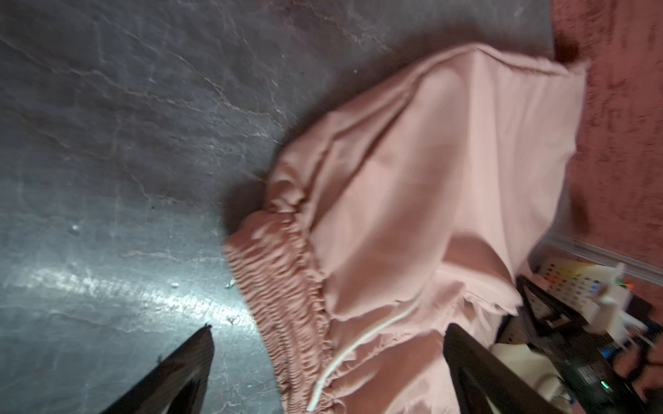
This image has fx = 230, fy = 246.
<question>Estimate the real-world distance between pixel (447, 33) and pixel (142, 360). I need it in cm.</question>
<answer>29.3 cm</answer>
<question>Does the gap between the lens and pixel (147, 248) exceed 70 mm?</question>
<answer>yes</answer>
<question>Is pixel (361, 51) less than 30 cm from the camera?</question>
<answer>yes</answer>
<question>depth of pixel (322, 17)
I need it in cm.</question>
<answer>13.1 cm</answer>
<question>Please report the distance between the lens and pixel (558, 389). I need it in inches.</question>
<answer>17.2 in</answer>
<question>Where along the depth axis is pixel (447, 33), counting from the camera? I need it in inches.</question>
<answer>7.1 in</answer>
